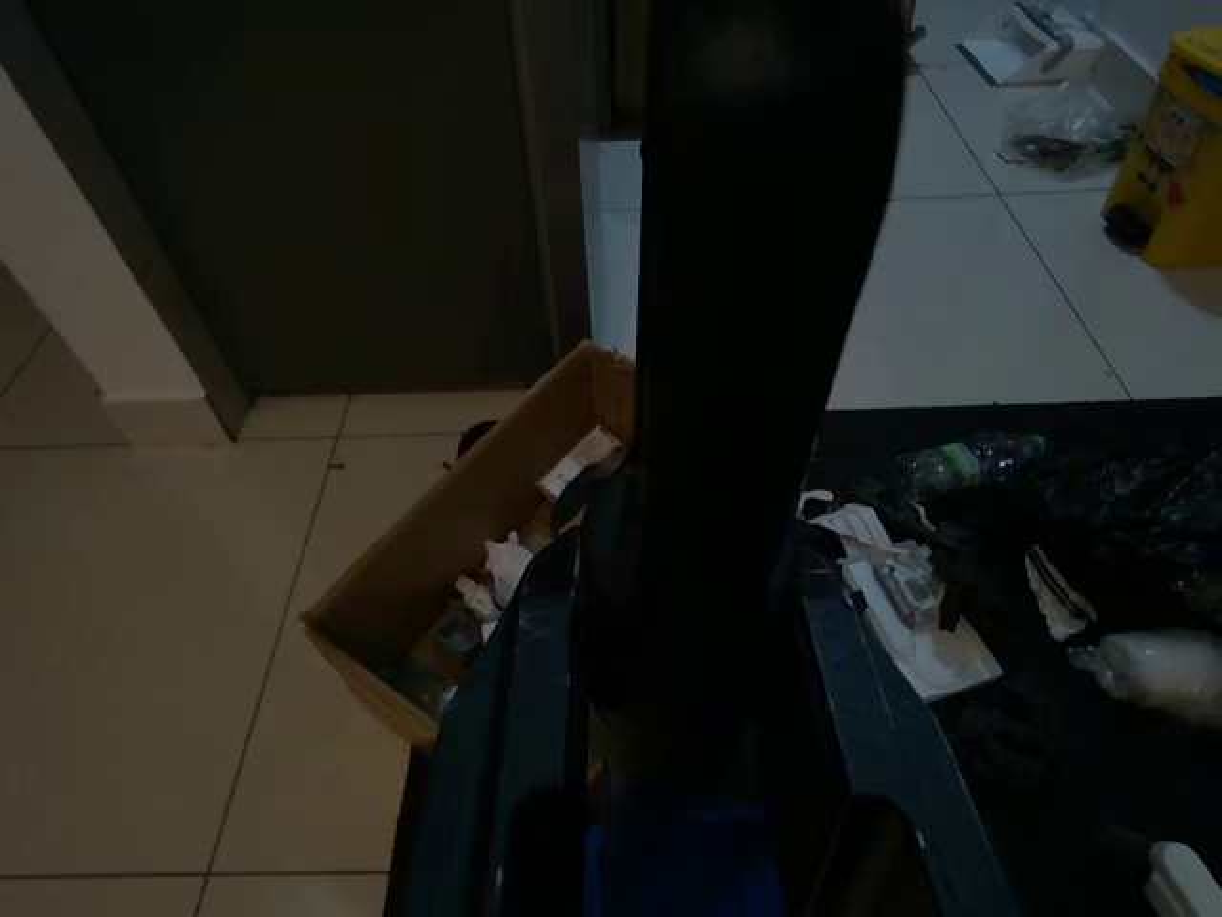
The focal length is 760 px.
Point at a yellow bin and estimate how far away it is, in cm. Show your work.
Pixel: (1165, 201)
Opposite edges: (1162, 67), (1162, 266)
Span in the image = 266 - 67 = 199 px
Real span ≈ 26.1 cm
Depth = focal length · real span / span in the image = 760 · 26.1 / 199 = 99.7 cm
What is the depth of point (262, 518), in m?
0.847
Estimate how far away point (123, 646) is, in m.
0.786
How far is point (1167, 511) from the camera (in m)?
0.660
